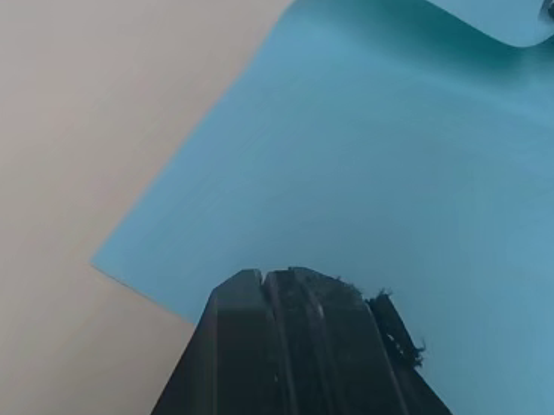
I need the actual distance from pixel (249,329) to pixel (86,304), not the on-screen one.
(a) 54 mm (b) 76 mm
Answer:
a
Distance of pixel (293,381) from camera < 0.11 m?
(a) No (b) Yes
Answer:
b
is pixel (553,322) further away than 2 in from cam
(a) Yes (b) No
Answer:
a
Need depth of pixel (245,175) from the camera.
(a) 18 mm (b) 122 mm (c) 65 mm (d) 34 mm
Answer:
b
